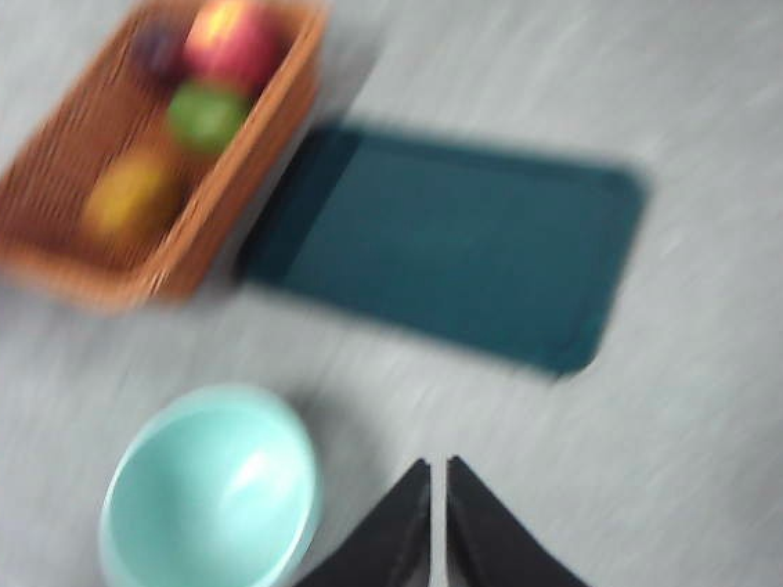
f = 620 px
fingertip-to-bowl near column 210, row 504 displacement	left 140 mm / down 171 mm / forward 220 mm
